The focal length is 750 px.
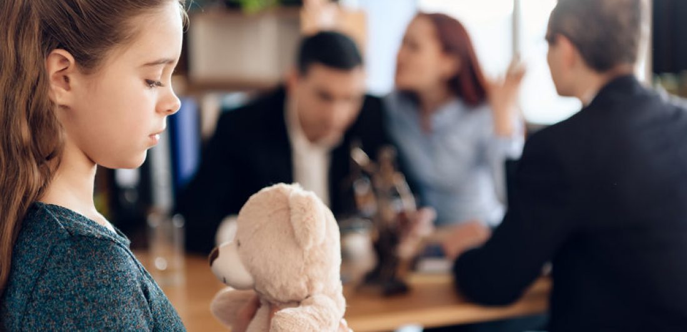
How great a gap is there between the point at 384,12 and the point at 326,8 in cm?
133

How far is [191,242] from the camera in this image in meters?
2.06

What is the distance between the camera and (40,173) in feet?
2.66

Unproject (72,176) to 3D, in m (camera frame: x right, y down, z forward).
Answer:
(-0.30, 0.01, 0.84)

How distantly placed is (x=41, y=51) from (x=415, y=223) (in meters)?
1.18

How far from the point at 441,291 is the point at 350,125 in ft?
3.26

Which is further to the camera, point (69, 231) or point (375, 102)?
point (375, 102)

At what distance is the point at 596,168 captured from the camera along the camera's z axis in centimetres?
143

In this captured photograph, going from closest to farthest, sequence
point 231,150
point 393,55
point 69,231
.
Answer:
1. point 69,231
2. point 231,150
3. point 393,55

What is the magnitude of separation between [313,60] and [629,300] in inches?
50.1

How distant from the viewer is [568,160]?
145cm

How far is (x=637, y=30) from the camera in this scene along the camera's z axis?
4.87ft

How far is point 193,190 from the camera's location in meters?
2.38

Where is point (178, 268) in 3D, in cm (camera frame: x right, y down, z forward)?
(-40, 25, 181)

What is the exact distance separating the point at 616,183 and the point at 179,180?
1843 mm

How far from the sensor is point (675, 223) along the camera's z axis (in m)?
1.44

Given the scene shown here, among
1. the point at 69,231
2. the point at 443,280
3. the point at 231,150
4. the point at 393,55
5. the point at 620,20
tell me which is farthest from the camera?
the point at 393,55

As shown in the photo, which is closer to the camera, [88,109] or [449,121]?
[88,109]

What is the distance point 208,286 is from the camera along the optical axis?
1.76 m

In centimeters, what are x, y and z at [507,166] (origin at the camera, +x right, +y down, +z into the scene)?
(43, 0, 198)

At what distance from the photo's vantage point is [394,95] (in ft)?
9.27

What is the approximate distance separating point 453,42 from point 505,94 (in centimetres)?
32

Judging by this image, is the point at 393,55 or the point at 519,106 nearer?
the point at 519,106
